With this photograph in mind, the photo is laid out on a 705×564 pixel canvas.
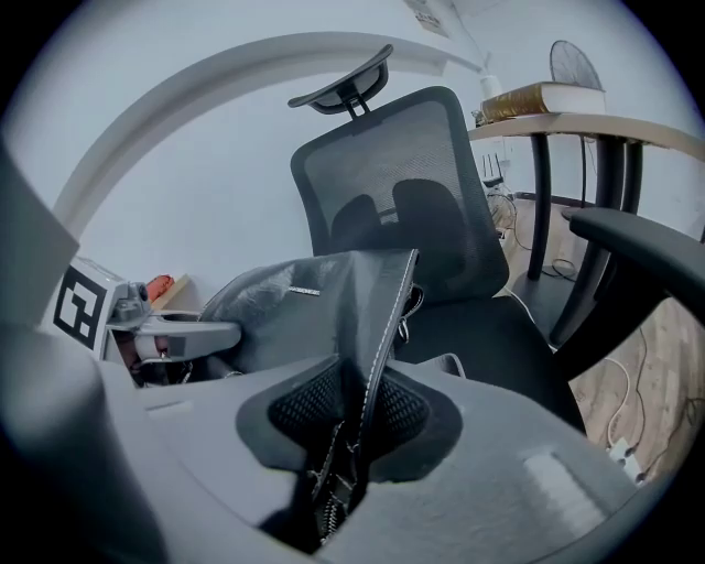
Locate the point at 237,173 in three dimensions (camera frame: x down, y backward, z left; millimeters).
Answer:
(-427, -521, 466)

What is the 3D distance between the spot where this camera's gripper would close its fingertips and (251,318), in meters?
0.106

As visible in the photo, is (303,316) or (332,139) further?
(332,139)

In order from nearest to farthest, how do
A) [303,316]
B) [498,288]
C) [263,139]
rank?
[303,316], [498,288], [263,139]

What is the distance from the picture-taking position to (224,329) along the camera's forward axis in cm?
14.1

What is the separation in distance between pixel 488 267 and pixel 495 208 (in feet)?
3.430

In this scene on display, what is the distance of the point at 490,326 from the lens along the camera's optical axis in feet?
0.767

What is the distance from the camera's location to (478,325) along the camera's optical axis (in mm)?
249

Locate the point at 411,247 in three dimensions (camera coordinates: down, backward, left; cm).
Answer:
(-7.2, -35.7, -13.0)

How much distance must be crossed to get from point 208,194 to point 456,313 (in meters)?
0.905

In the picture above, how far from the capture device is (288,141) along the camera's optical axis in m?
0.560

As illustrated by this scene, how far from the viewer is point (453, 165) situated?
28.7cm

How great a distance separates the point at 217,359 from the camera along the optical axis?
0.466 feet

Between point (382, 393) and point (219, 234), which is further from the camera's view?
point (219, 234)

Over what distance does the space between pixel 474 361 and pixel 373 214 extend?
1.156 ft

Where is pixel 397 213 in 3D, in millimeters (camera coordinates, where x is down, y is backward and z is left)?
(-150, -354, -98)

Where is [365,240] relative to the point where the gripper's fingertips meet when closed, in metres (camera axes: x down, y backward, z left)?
(-0.147, -0.288, -0.035)

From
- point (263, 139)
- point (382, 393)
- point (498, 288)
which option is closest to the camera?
point (382, 393)

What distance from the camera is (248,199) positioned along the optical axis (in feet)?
1.906

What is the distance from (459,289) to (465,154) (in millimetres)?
302

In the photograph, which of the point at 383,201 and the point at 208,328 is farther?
the point at 383,201

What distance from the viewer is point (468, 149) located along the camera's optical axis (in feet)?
0.862

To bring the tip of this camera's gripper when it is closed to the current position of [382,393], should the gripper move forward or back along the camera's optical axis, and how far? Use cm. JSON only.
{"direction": "back", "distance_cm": 2.9}

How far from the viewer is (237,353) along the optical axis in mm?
147

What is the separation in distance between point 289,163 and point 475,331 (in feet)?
2.749

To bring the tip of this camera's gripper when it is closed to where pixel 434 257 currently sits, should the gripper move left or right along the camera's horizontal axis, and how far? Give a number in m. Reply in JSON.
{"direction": "right", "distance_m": 0.186}
